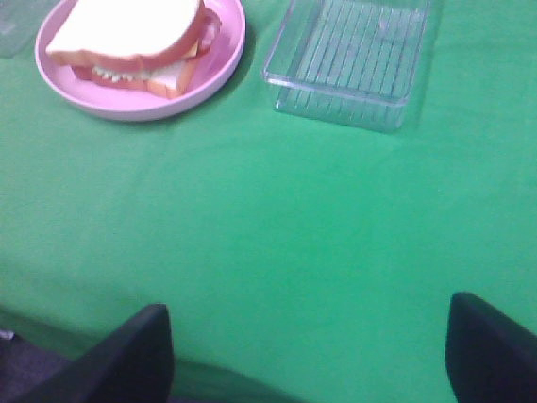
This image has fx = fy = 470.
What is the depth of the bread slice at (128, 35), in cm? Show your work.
Real size ≈ 13.1 cm
Edge pixels: (55, 35), (198, 35)
Size in the image = 198 - 55 = 143 px
Depth = focal length * real size / size in the image = 470 * 13.1 / 143 = 43.1 cm
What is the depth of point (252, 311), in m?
0.354
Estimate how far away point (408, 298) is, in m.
0.356
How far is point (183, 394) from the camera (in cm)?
36.1
